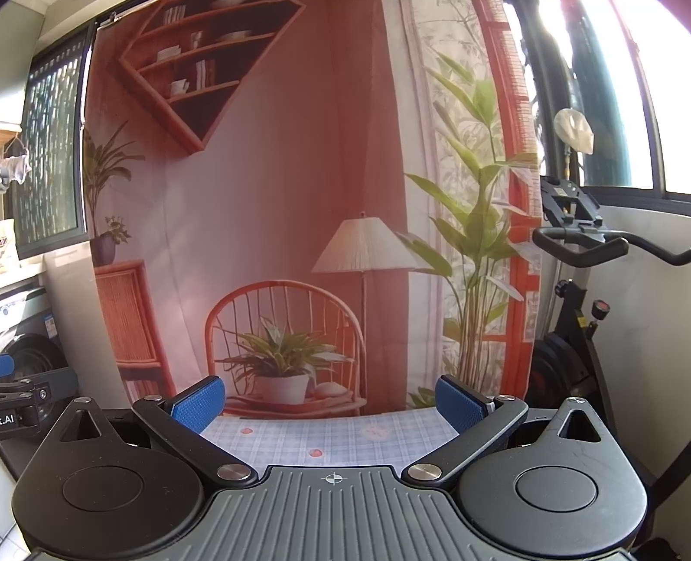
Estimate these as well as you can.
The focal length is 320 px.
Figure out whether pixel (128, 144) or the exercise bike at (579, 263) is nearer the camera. exercise bike at (579, 263)
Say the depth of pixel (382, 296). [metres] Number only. 0.787
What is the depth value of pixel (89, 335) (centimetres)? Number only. 115.8
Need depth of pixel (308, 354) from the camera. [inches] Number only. 31.9
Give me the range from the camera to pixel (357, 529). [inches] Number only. 1.6
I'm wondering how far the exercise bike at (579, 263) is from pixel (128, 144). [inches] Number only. 43.3
